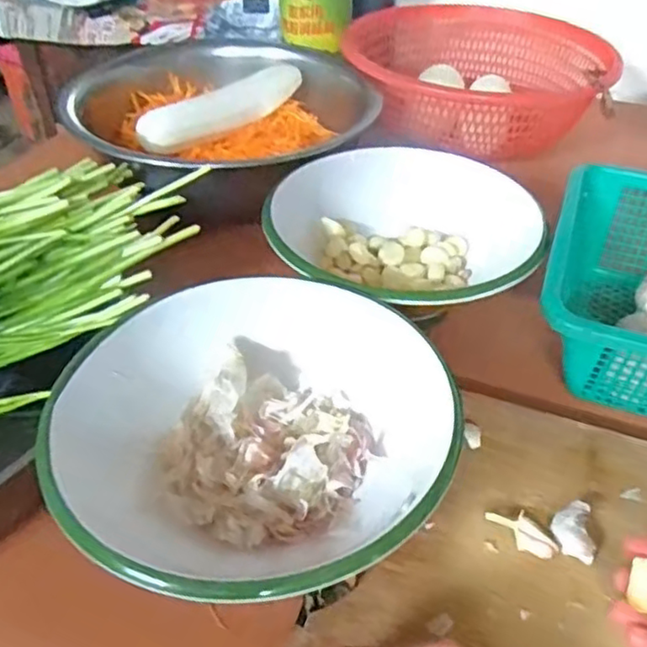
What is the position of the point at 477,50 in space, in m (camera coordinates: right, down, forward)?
(0.212, -0.375, 0.875)

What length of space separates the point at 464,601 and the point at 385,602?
0.046 meters

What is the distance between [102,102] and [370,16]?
0.389 m

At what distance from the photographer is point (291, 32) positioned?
0.835 m

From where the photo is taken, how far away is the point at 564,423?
46.7cm

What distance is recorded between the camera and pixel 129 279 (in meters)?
0.511

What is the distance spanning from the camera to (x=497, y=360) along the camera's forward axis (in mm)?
643

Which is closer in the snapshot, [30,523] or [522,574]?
[522,574]

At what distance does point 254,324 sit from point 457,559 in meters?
0.218

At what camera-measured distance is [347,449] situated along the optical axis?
0.419 metres

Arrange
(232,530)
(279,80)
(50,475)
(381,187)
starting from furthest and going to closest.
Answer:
1. (279,80)
2. (381,187)
3. (232,530)
4. (50,475)

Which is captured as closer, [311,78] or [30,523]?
[30,523]

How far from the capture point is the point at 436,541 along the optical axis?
15.37 inches

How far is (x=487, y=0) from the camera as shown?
1.442 m

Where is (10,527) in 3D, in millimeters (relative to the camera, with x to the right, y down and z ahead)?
(-208, 136, 428)

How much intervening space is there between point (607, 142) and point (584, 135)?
0.040 metres

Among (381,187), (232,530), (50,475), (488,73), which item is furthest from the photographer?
(488,73)

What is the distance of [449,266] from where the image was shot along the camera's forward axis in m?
0.575

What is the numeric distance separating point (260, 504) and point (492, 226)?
366mm

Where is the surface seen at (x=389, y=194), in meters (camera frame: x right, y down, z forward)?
(0.065, -0.124, 0.616)

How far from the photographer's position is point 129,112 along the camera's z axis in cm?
77.5

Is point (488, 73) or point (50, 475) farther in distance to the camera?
point (488, 73)

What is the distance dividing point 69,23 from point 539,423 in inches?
43.54
